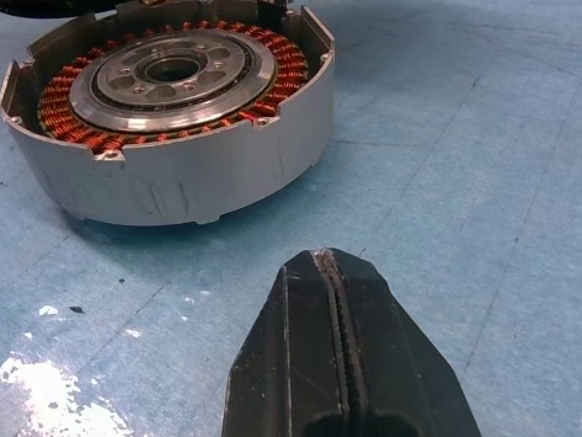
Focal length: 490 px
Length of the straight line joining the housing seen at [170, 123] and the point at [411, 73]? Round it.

11 cm.

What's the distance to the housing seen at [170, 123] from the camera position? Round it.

12 cm.

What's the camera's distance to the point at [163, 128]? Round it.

12 cm.

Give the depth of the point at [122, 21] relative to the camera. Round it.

17 cm.

